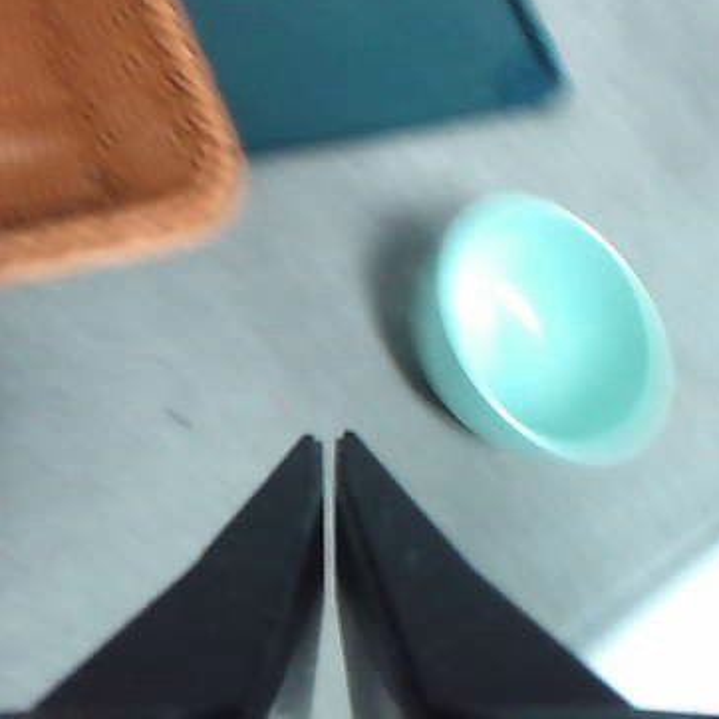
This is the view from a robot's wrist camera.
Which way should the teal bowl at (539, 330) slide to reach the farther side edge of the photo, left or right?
left
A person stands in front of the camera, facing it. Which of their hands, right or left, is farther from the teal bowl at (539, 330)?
right
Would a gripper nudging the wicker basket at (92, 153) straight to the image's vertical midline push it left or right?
right
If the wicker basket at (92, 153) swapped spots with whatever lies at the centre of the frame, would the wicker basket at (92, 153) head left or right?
right
